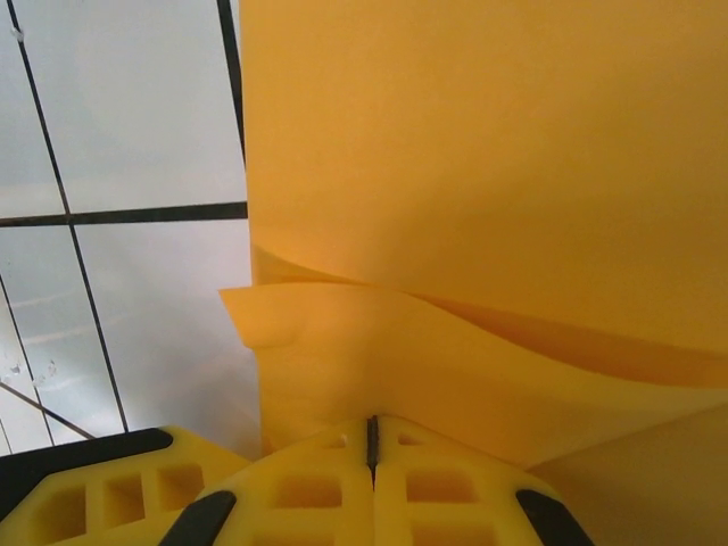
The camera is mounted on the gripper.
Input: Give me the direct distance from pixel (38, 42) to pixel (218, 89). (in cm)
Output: That's roughly 8.6 cm.
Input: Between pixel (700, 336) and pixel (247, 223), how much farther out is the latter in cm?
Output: by 4.6 cm
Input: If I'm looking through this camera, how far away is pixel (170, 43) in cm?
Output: Roughly 10.2 cm from the viewpoint.
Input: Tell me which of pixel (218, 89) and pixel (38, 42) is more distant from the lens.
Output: Pixel (38, 42) sits farther back.
